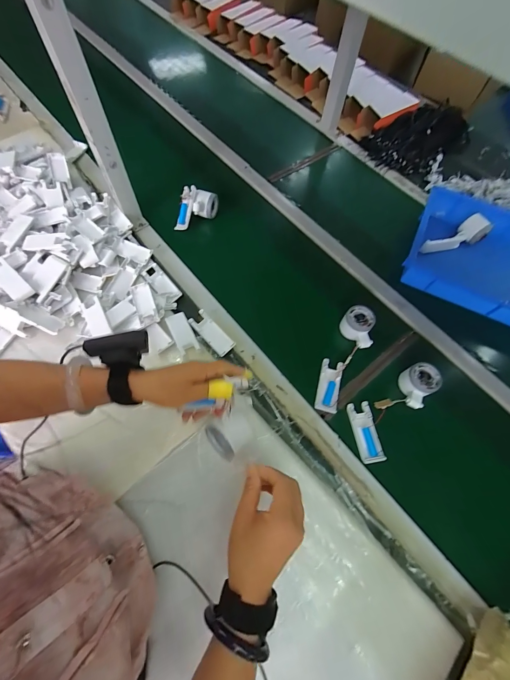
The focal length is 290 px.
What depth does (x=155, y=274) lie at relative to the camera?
2.103 ft

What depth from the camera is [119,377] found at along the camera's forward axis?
33.9 cm

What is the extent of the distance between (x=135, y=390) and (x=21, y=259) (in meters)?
0.470

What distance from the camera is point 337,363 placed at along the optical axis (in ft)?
1.924

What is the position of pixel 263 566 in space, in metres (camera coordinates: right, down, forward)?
(0.008, 0.218, 0.280)

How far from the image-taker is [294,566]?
1.426ft

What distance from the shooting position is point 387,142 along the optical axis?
890 millimetres

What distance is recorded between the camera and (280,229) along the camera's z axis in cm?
75.3

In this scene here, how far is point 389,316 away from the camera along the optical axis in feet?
2.210

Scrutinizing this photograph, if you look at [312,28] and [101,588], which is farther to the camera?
[312,28]

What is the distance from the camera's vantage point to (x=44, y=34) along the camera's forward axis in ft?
1.358

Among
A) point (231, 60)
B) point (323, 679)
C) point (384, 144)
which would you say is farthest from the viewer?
point (231, 60)

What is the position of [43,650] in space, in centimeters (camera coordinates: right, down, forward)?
(-15.1, 22.2, 20.8)

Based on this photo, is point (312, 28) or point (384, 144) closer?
point (384, 144)

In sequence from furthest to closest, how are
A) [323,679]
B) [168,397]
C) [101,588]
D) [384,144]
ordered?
[384,144] → [323,679] → [168,397] → [101,588]

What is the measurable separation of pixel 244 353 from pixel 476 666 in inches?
20.83

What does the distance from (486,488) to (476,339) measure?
30.5cm

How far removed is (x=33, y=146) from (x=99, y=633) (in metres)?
1.049

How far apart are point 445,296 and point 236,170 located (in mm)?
646

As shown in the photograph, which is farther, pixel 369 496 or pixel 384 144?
pixel 384 144

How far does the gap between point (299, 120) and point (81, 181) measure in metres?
0.734

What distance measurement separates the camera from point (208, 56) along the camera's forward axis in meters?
1.166

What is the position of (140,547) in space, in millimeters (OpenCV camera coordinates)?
(-152, 277, 389)
